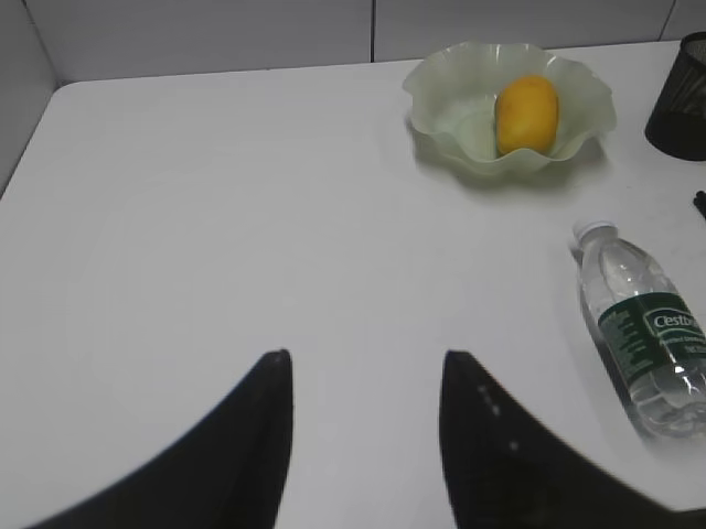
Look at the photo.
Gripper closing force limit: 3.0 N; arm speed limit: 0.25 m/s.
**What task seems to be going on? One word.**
Tidying

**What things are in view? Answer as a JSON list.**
["wavy-edged pale green bowl", "yellow-orange fruit", "clear plastic bottle with green label", "black mesh cup", "thin black object", "white table", "grey panels", "black gripper fingers"]

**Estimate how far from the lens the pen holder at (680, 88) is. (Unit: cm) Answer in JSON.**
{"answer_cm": 52.8}

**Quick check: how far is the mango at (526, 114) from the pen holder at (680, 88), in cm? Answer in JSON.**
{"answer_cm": 14.8}

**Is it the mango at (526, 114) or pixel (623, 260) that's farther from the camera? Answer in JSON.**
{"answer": "mango at (526, 114)"}

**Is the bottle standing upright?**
No, the bottle is lying on its side.

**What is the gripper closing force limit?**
The gripper closing force limit is 3.0 N.

